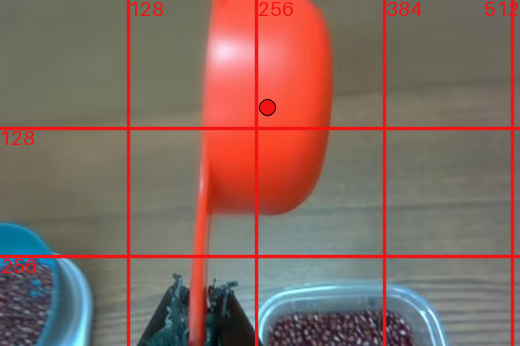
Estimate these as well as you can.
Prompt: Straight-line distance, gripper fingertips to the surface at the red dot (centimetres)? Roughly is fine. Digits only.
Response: 5

